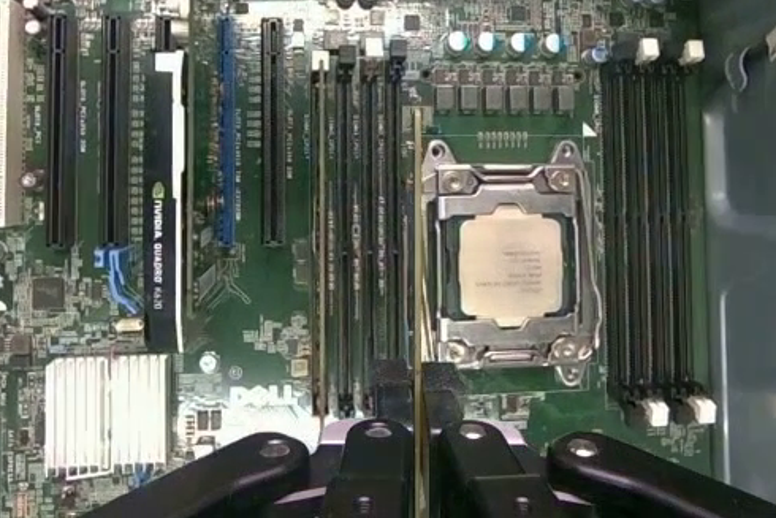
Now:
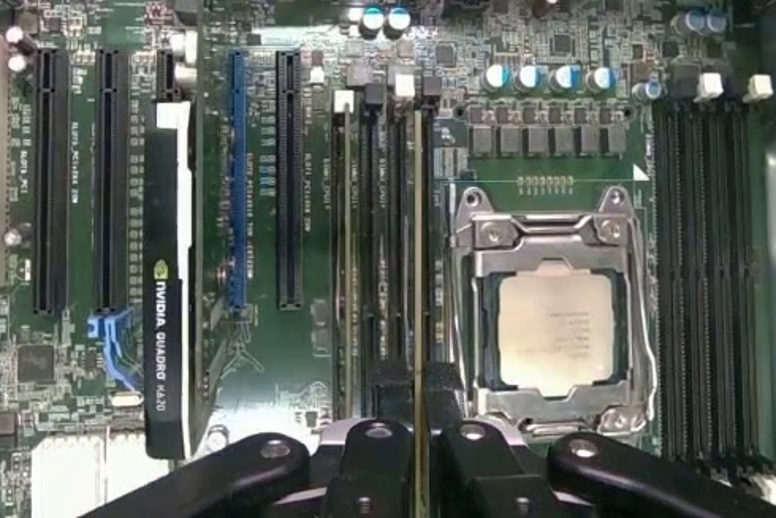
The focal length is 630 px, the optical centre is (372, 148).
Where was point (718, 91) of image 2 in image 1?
[655, 54]
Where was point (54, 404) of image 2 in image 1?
[64, 330]
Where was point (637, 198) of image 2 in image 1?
[586, 153]
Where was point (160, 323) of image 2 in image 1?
[157, 236]
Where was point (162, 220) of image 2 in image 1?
[159, 150]
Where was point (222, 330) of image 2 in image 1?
[211, 254]
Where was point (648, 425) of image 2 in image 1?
[594, 354]
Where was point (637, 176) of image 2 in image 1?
[586, 133]
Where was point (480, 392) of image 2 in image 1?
[443, 322]
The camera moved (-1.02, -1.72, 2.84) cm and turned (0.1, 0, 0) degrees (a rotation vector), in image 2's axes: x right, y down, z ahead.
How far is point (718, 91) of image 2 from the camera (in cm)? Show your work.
In image 1: (655, 54)
Lens distortion: small
With the camera's turn undone = (655, 54) rotated by (-0.1, 0, 0) degrees = (655, 55)
Parallax in x = 655 − 718 = -63 px
Pixels from centre = 655 − 372 = 283 px
Depth = (focal length × move right − pixels from centre × move ahead) / parallax = (630 × (-1.02) − 283 × 2.84) / (-63) = (-642.6 − 803.72) / (-63) = -1446.32 / (-63) = 23.0 cm
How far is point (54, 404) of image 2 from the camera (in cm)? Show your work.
In image 1: (64, 330)
Lens distortion: small
With the camera's turn undone = (64, 330) rotated by (-0.1, 0, 0) degrees = (64, 331)
Parallax in y = 331 − 404 = -73 px
Pixels from centre = 331 − 148 = 183 px
Depth = (focal length × move down − pixels from centre × move ahead) / parallax = (630 × (-1.72) − 183 × 2.84) / (-73) = (-1083.6 − 519.72) / (-73) = -1603.32 / (-73) = 22.0 cm
